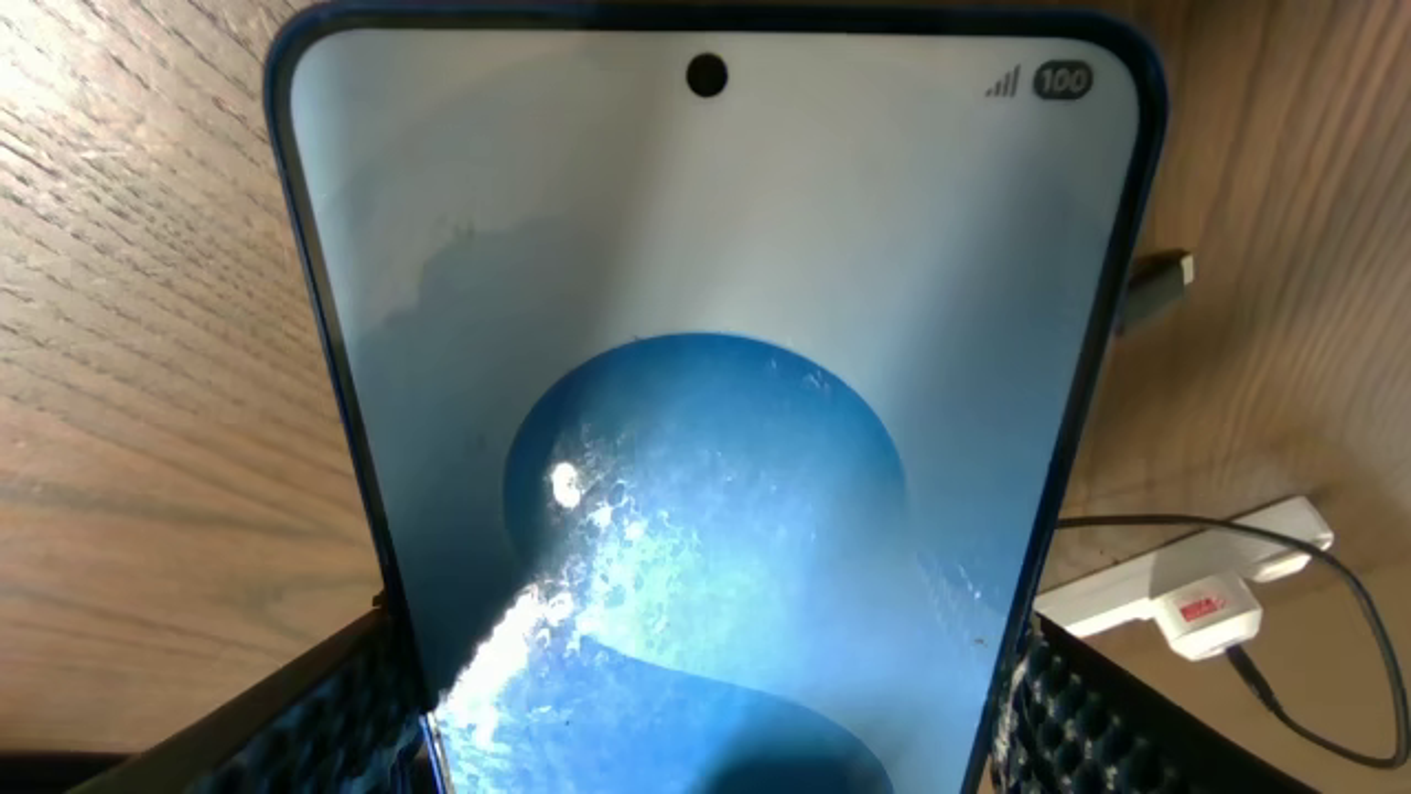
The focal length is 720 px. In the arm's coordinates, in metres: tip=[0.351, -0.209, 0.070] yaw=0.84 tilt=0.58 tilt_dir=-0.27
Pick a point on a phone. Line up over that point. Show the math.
Phone: at (717, 241)
Going straight down, the gripper lands at: (704, 650)
Error right in the picture ~ 0.008 m
Error up in the picture ~ 0.051 m
Picture right, in the arm's axes = (cos(yaw), sin(yaw)) = (cos(0.84), sin(0.84)) = (0.667, 0.745)
Picture up, in the arm's axes = (-sin(yaw), cos(yaw)) = (-0.745, 0.667)
Move = error right * picture right + error up * picture up = 0.008 * (0.667, 0.745) + 0.051 * (-0.745, 0.667) = (-0.033, 0.040) m
Target = tip + move = (0.351, -0.209) + (-0.033, 0.040) = (0.318, -0.169) m
Length of the move = sqrt((-0.033)**2 + 0.040**2) = 0.052 m
Lined up to begin with (within 0.02 m)? 0.052 >= 0.02, so no
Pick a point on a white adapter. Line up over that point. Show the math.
White adapter: at (1178, 587)
Going straight down, the gripper lands at: (704, 650)
Error right in the picture ~ 0.289 m
Error up in the picture ~ -0.297 m (measured parallel to the ground, though from here the point appears above the landing spot)
Picture right, in the arm's axes = (cos(yaw), sin(yaw)) = (cos(0.84), sin(0.84)) = (0.667, 0.745)
Picture up, in the arm's axes = (-sin(yaw), cos(yaw)) = (-0.745, 0.667)
Move = error right * picture right + error up * picture up = 0.289 * (0.667, 0.745) + (-0.297) * (-0.745, 0.667) = (0.414, 0.017) m
Target = tip + move = (0.351, -0.209) + (0.414, 0.017) = (0.765, -0.192) m
Length of the move = sqrt(0.414**2 + 0.017**2) = 0.414 m
Lined up to begin with (within 0.02 m)? 0.414 >= 0.02, so no
